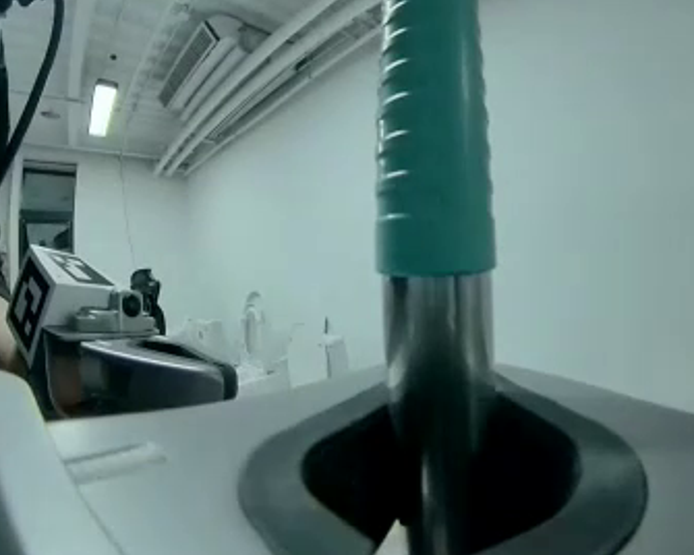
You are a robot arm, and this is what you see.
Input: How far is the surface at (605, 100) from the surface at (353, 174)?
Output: approx. 1.427 meters
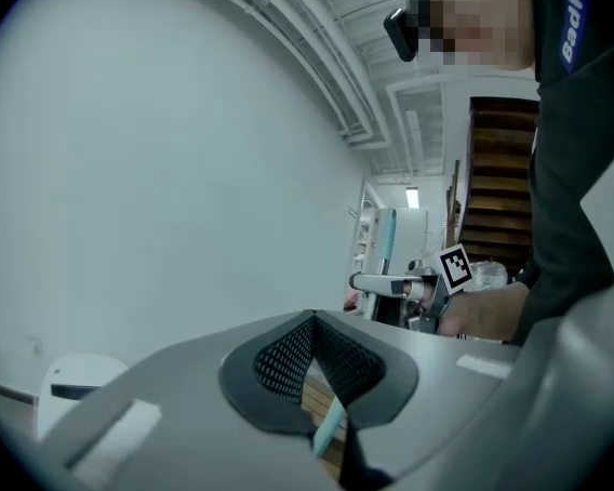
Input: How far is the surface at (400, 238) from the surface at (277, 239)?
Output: approx. 2.255 meters
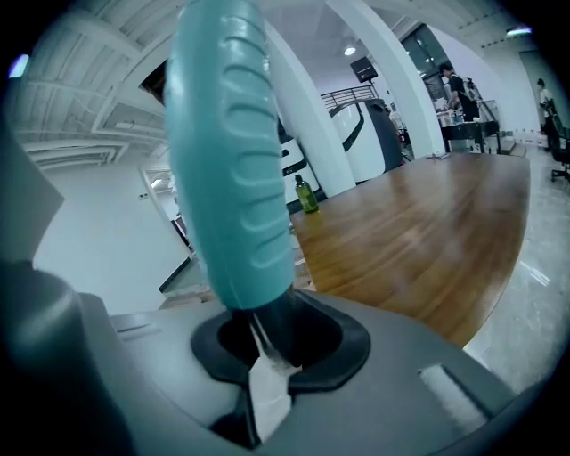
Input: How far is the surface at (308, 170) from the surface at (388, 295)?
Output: approx. 1.671 meters
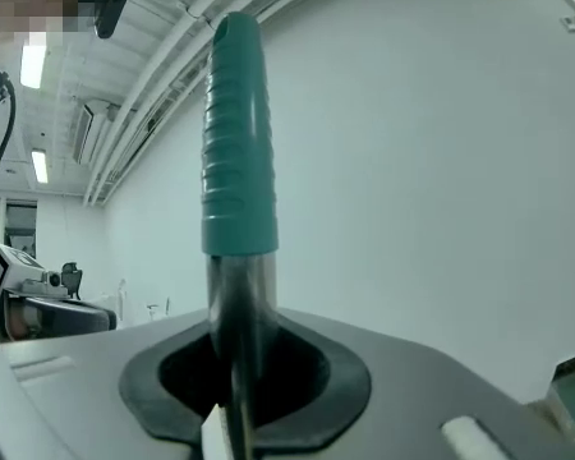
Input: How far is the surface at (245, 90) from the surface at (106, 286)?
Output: approx. 4.473 meters
